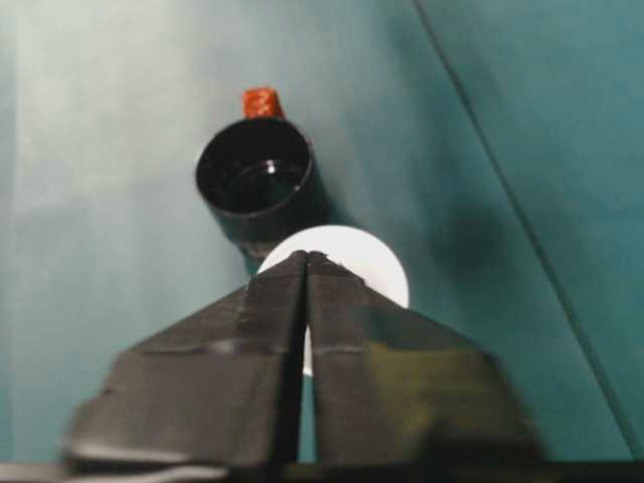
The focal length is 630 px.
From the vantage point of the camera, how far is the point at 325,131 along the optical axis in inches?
17.85

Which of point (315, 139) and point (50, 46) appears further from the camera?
point (50, 46)

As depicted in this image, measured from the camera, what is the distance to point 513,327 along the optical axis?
1.166 feet

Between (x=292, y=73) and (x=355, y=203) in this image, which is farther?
(x=292, y=73)

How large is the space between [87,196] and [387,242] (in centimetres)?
22.9

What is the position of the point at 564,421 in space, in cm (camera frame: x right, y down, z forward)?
(11.9, 7.9, 32.6)

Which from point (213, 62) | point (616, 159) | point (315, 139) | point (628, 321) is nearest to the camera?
point (628, 321)

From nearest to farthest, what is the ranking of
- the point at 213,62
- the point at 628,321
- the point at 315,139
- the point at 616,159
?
the point at 628,321 < the point at 616,159 < the point at 315,139 < the point at 213,62

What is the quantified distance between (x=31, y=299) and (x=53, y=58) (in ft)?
0.82

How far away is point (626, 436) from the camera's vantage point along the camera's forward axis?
1.042ft

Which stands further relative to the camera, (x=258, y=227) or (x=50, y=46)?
(x=50, y=46)

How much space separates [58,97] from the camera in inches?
20.73

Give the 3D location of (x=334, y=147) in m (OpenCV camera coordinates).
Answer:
(0.000, -0.087, 0.445)

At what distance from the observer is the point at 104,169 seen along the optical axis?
474mm

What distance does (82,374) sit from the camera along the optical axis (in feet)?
1.28

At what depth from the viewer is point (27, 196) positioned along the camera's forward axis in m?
0.47

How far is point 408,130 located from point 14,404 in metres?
0.31

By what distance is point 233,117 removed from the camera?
0.48 meters

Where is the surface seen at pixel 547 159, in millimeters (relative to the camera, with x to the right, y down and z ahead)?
(138, -73, 408)

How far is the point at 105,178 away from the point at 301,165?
0.16m

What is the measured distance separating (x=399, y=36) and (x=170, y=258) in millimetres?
247

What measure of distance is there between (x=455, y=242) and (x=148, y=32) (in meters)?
0.34

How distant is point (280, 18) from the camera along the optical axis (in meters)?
0.53
